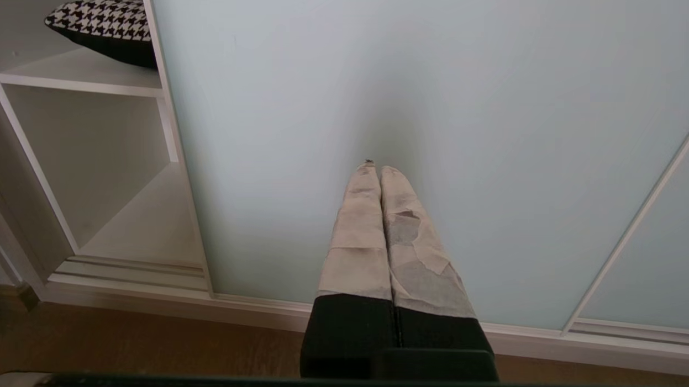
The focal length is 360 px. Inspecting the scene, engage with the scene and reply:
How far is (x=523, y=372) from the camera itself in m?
0.850

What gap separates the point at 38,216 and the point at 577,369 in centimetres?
133.4

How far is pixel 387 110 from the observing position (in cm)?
56.5

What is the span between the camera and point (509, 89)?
530mm

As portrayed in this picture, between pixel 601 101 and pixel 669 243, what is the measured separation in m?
0.359

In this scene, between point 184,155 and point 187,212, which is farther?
point 187,212

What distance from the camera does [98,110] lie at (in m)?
0.917

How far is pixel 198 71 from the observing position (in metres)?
0.553

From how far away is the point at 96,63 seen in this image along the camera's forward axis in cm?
74.3

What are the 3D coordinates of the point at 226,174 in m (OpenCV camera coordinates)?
(-0.216, -0.035, 0.656)

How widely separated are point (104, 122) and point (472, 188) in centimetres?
93.6

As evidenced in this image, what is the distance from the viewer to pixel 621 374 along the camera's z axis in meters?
0.860

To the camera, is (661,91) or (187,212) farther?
(187,212)

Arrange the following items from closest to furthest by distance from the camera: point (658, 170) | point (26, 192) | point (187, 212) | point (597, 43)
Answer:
point (597, 43)
point (658, 170)
point (26, 192)
point (187, 212)

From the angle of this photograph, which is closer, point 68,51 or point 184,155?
point 184,155

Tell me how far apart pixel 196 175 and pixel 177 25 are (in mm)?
259

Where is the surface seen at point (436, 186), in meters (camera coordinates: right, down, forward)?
(0.163, -0.013, 0.636)

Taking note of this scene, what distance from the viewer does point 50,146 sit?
800 millimetres

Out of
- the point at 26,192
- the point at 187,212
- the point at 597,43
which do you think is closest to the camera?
the point at 597,43

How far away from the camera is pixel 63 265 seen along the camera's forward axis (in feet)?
2.947

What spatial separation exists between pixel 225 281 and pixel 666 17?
0.892 metres

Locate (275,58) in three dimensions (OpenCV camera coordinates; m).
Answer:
(-0.103, -0.202, 0.535)

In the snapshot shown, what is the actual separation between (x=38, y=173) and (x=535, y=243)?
42.32 inches
